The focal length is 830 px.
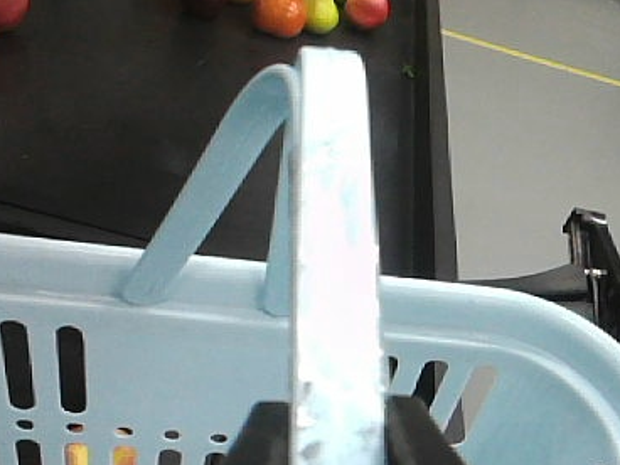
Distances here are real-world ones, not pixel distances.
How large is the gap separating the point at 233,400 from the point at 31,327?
6.9cm

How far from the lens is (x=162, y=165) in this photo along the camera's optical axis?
3.135 ft

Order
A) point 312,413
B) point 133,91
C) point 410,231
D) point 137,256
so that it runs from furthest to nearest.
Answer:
point 133,91
point 410,231
point 137,256
point 312,413

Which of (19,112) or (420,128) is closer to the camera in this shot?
(19,112)

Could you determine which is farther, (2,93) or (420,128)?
(420,128)

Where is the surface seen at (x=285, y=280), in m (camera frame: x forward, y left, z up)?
(0.247, 0.007, -0.014)

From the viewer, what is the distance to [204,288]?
25.1 centimetres

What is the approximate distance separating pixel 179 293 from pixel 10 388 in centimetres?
8.5

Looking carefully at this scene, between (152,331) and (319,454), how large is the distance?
0.15 meters

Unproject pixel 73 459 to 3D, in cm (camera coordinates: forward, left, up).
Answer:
(31.4, 8.8, -8.5)

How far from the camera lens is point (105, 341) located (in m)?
0.26

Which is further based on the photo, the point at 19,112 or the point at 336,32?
the point at 336,32

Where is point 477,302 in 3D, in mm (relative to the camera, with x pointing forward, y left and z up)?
(257, -52, -22)

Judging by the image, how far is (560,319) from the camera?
0.26m

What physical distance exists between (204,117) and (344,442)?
986 millimetres

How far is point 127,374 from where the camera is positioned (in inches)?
10.59

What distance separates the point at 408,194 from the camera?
102.2cm

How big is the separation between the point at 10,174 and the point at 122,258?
0.67m

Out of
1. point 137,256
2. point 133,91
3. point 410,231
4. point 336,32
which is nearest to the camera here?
point 137,256

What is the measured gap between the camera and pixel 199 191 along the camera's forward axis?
0.715ft

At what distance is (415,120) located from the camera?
1205 mm

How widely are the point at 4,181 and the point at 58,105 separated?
176 mm

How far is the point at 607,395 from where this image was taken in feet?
0.83
